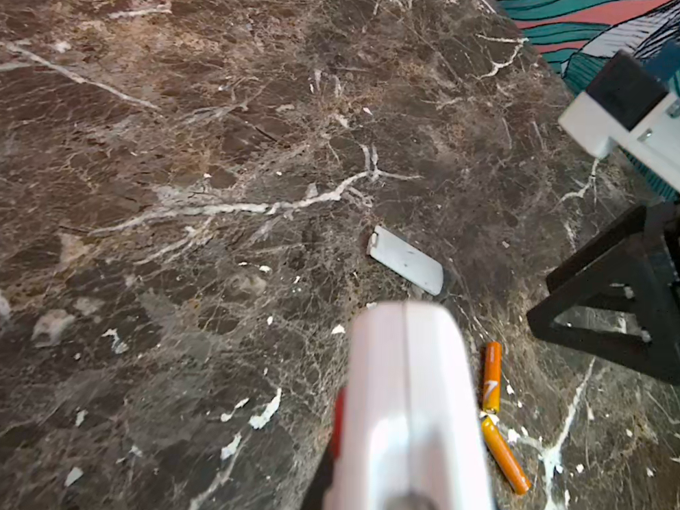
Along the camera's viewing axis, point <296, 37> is thirty-eight centimetres out.
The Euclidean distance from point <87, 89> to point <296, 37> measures seventeen centimetres.
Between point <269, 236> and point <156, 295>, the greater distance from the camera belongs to point <269, 236>.
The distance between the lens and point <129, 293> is twenty-four centimetres.
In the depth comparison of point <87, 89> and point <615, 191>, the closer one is point <87, 89>.
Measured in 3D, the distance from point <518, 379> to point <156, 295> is twenty-four centimetres.
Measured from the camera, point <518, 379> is thirty-two centimetres away.
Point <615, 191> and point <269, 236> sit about forty-three centimetres from each other.
